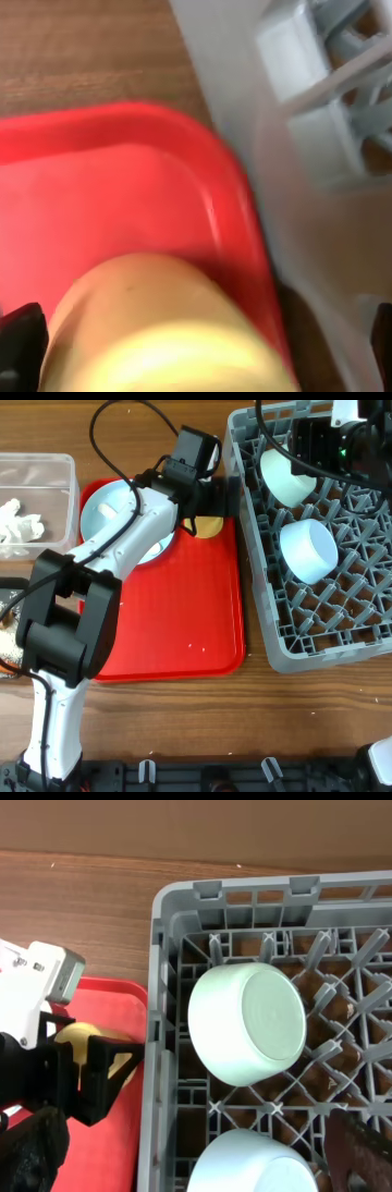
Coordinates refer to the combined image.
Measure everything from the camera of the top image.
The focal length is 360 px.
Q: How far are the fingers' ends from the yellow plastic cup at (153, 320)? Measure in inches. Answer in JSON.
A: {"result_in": 1.0}
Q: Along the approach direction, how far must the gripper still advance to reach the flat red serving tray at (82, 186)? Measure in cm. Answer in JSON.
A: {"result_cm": 6.3}
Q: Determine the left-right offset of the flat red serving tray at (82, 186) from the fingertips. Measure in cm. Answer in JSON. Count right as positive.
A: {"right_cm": -5.4}
